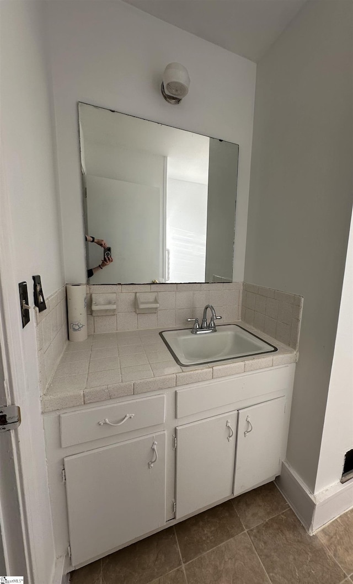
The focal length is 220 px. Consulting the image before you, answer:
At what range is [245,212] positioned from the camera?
5.00 feet

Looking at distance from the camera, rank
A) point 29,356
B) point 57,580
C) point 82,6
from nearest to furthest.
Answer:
point 29,356
point 57,580
point 82,6

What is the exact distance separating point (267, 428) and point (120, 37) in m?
2.17

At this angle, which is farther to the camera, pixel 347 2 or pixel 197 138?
pixel 197 138

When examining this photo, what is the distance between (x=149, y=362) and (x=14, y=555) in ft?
2.08

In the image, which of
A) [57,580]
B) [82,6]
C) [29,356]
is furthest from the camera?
[82,6]

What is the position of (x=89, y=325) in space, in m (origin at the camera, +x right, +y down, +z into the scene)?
(-0.51, 0.19, 1.27)

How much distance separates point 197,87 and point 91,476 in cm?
202

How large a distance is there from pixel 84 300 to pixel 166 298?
0.49 m

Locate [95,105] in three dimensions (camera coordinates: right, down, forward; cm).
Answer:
(-42, -97, 112)

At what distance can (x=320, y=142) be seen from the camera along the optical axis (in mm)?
991

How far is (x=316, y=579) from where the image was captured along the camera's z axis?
2.93 ft

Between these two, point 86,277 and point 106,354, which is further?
point 86,277

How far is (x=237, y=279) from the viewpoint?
62.0 inches

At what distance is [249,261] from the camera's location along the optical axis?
5.01 ft

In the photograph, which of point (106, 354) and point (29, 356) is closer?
point (29, 356)

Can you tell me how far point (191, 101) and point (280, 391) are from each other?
68.2 inches

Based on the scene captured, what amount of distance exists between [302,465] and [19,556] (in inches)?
48.1

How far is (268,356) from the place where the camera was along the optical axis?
1.06 m

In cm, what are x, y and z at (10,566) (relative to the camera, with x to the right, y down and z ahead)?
(-45, 74, 58)

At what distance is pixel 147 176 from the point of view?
4.21ft

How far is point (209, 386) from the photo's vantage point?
940 millimetres

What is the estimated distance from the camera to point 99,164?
1.17 m
